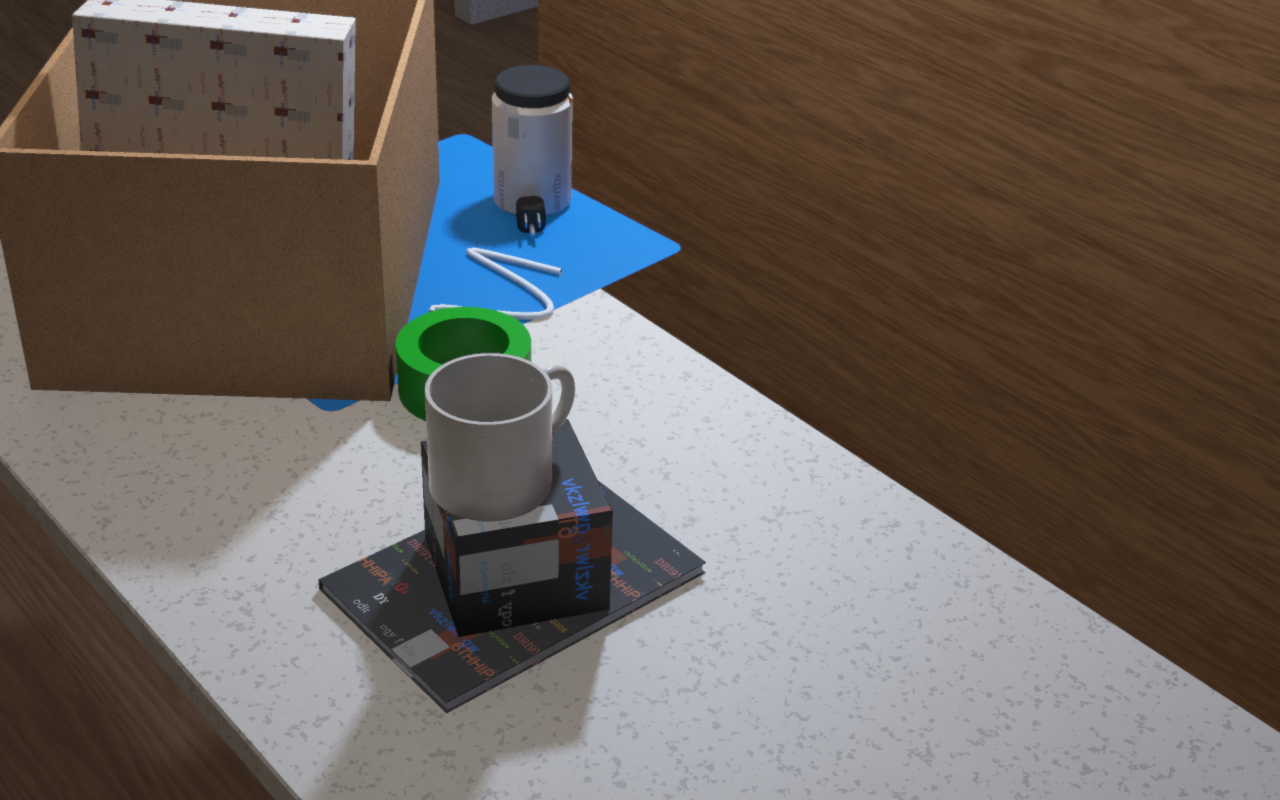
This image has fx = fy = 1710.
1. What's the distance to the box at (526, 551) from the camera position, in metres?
1.15
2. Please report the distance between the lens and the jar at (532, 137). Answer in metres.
1.64
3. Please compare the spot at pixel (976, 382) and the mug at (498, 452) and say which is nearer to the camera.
mug at (498, 452)
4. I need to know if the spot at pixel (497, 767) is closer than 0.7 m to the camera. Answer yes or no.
No
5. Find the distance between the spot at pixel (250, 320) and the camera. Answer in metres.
1.39
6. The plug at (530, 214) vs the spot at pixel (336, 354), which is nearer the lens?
spot at pixel (336, 354)
